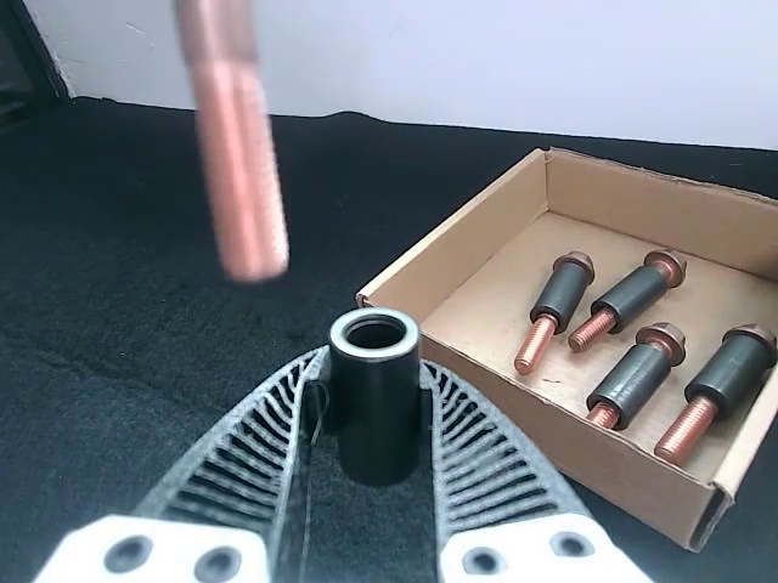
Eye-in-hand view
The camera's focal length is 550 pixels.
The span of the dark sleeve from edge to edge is 19 millimeters.
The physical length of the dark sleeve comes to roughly 42 millimeters.
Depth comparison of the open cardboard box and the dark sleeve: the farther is the open cardboard box.
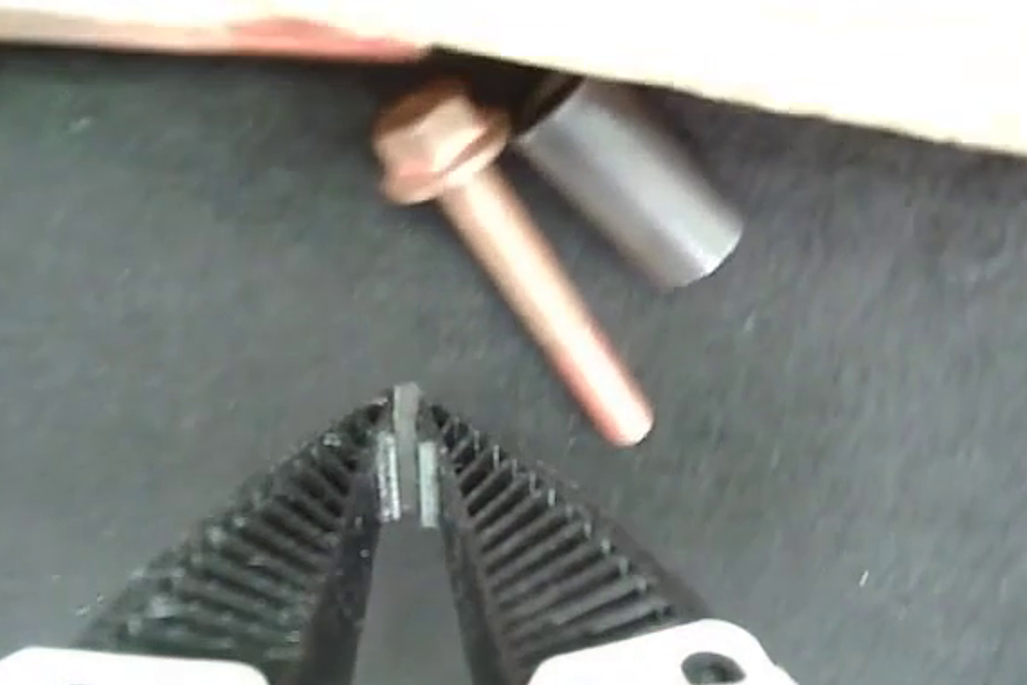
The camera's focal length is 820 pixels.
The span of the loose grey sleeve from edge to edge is 17 millimeters.
